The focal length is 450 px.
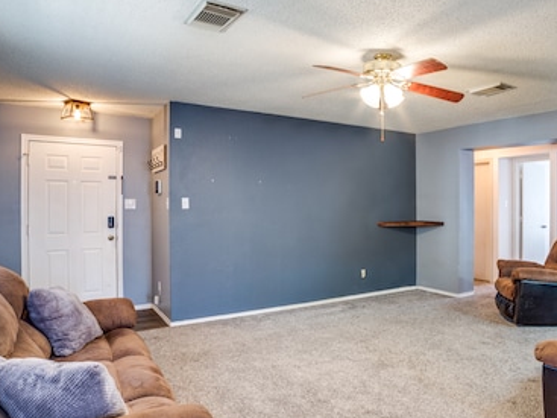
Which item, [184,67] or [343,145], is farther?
[343,145]

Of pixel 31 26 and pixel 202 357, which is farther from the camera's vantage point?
pixel 202 357

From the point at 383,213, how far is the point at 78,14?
178 inches

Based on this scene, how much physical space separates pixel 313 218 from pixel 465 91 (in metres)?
2.46

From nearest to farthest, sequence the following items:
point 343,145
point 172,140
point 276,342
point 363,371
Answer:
point 363,371 < point 276,342 < point 172,140 < point 343,145

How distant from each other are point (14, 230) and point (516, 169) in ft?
22.6

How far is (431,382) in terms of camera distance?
3.08 m

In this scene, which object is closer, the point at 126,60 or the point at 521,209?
the point at 126,60

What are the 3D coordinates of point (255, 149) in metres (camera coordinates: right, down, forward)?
(-0.23, -0.69, 5.38)

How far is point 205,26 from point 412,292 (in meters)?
4.67

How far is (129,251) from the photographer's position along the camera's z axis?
5850 mm

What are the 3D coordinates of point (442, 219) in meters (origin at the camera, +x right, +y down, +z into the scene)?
(2.33, 0.15, 6.13)

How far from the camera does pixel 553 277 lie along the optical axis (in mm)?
4183

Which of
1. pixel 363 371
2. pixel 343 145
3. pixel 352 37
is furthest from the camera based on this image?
pixel 343 145

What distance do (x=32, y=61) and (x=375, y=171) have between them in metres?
4.07

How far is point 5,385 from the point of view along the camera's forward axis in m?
1.57

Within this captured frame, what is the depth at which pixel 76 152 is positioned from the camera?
5624 mm

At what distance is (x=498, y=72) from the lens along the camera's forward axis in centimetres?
339

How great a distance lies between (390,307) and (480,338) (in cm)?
145

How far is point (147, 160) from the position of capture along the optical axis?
5.90m

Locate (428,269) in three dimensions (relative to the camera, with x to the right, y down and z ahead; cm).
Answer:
(221, 89, 636)

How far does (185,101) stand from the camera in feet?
16.2

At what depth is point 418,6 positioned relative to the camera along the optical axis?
235cm
